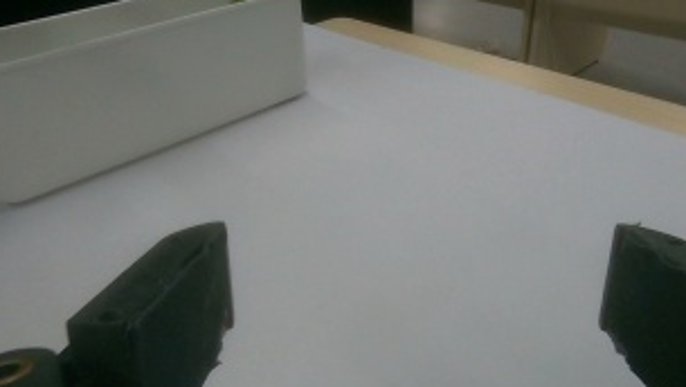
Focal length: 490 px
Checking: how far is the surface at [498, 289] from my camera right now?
approx. 251mm

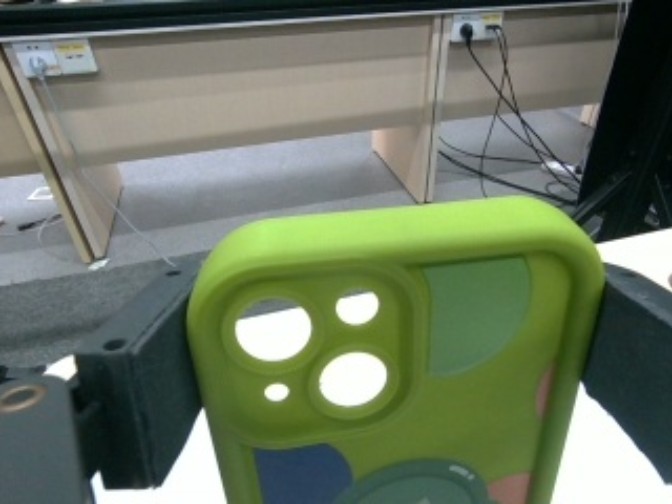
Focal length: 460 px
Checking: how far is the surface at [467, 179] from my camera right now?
approx. 1894mm

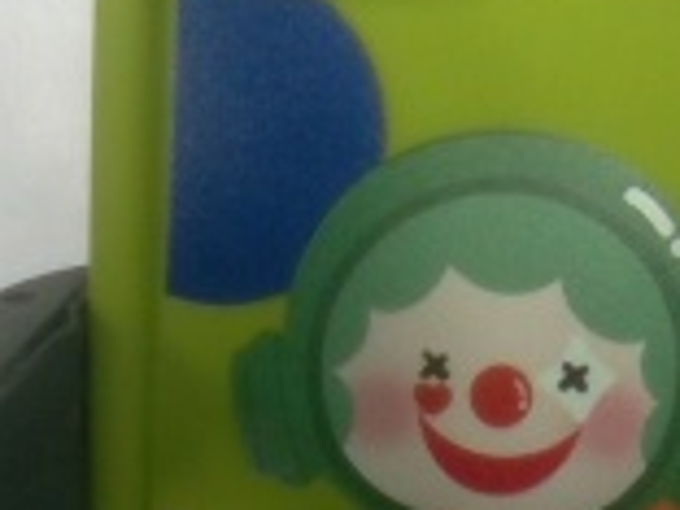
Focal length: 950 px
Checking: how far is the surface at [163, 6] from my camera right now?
approx. 78mm

